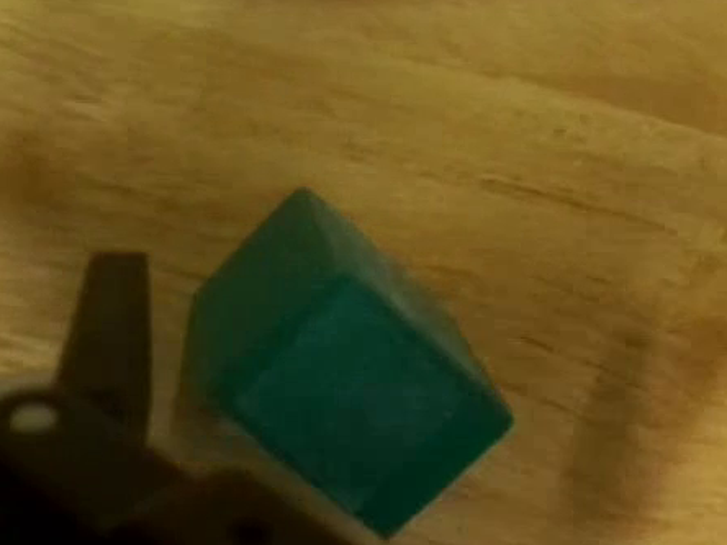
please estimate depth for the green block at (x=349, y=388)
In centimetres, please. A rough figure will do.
The camera is separated from the green block at (x=349, y=388) by 16 centimeters.
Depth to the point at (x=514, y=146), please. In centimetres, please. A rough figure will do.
The distance from the camera to the point at (x=514, y=146) is 20 centimeters.
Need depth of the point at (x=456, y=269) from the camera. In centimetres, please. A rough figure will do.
The distance from the camera to the point at (x=456, y=269) comes out to 21 centimeters.
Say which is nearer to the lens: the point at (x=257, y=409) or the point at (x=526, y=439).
In this photo, of the point at (x=257, y=409) and the point at (x=526, y=439), the one closer to the camera is the point at (x=257, y=409).
